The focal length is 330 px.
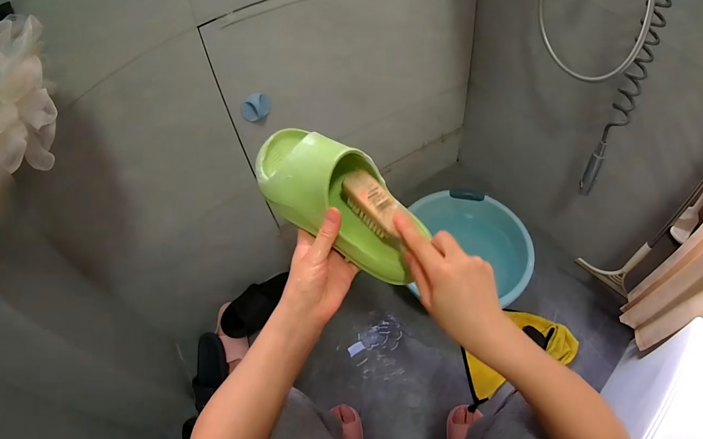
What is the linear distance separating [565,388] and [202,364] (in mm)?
822

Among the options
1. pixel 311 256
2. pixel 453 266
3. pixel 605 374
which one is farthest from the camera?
pixel 605 374

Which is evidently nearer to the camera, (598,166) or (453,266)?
(453,266)

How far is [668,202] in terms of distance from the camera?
51.4 cm

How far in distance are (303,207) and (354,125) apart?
54.5 cm

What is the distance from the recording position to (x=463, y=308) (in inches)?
11.25

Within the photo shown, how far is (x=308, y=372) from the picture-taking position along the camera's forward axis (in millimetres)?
784

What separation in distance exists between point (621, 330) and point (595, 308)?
4.54 inches

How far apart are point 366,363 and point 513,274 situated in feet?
1.55

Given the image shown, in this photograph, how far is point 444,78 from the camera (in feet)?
2.94

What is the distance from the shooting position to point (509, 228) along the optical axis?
0.83 metres

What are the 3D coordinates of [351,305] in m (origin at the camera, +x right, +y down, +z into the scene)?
(0.000, 0.253, 0.955)

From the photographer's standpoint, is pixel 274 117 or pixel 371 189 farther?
pixel 274 117

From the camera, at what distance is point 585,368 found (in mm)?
655

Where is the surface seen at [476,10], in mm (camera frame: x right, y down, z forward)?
(336, -609, 760)

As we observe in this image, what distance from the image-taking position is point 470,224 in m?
0.90

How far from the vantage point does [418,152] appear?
1062 mm

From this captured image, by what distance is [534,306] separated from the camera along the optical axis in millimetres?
825

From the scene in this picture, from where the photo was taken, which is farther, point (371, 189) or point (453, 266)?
point (371, 189)

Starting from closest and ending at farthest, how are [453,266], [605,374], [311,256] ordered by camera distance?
[453,266]
[311,256]
[605,374]

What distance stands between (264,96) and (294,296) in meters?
0.45

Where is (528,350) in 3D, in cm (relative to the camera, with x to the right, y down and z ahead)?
(16.8, 12.3, 26.6)

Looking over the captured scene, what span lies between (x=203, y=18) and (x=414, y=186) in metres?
0.89
